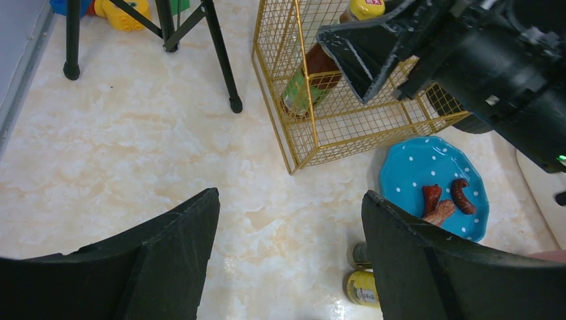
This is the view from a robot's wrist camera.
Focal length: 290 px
Q: Which is further into the scene, the spot at (408,39) or the spot at (162,91)?
A: The spot at (162,91)
Q: Estimate how far the spot at (237,291) lies from the spot at (408,39) in the physical scene. (Unit: inches)
A: Approximately 13.2 inches
Q: Is the spot at (237,291) located more distant from the camera compared to the spot at (503,53)?
A: Yes
Q: Tell me whether the spot at (408,293) is closer to the camera than the spot at (44,84).
A: Yes
Q: What's the z-distance of the spot at (296,190) from the camera in inches?
A: Approximately 16.8 inches
Q: distance from the spot at (296,190) to the spot at (503,53) in inches?
A: Approximately 11.7 inches
